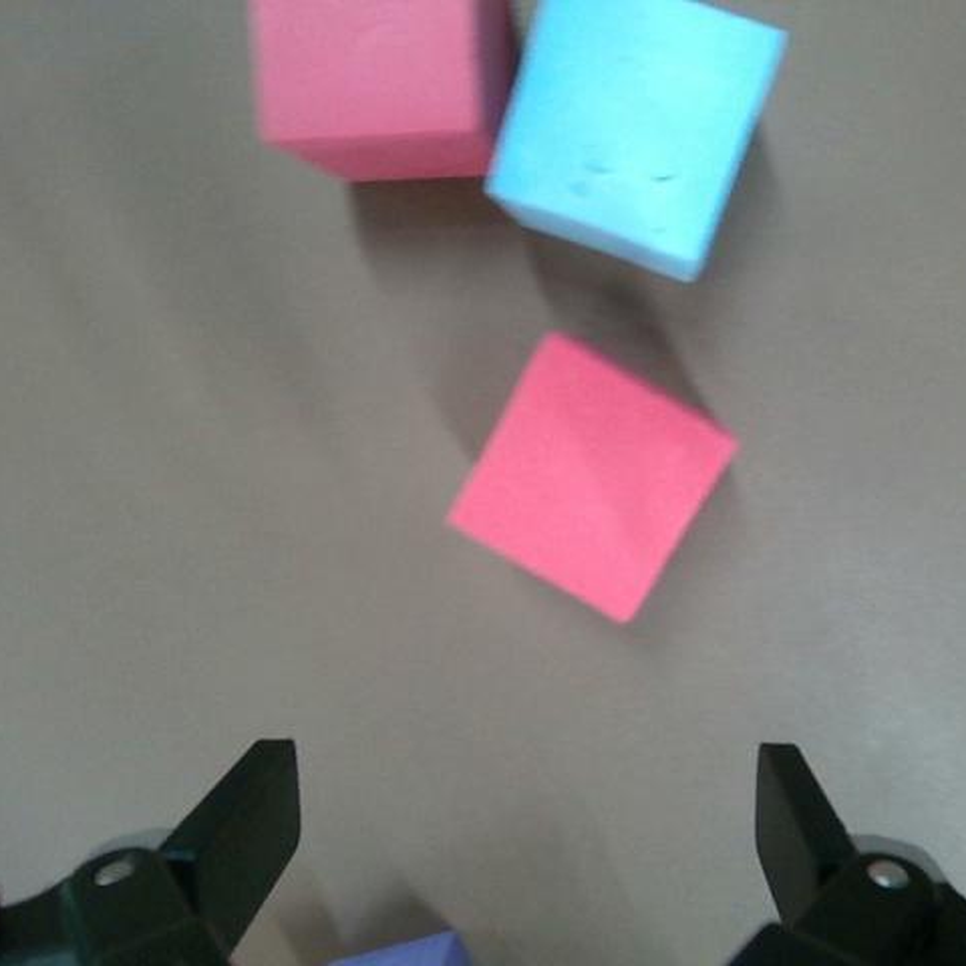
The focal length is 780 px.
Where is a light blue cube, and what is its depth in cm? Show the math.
Location: (638, 95)
Edges: (515, 81), (742, 158)
Span in pixels = sqrt((742 - 515)^2 + (158 - 81)^2) = 240 px
Actual span ≈ 6.2 cm
Distance = focal length * actual span / span in pixels = 780 * 6.2 / 240 = 20.1 cm
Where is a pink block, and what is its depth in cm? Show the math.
Location: (594, 473)
Edges: (535, 572), (645, 384)
Span in pixels = sqrt((645 - 535)^2 + (572 - 384)^2) = 218 px
Actual span ≈ 6.2 cm
Distance = focal length * actual span / span in pixels = 780 * 6.2 / 218 = 22.2 cm
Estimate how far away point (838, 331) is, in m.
0.261
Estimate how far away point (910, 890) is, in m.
0.100
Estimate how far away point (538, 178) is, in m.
0.206
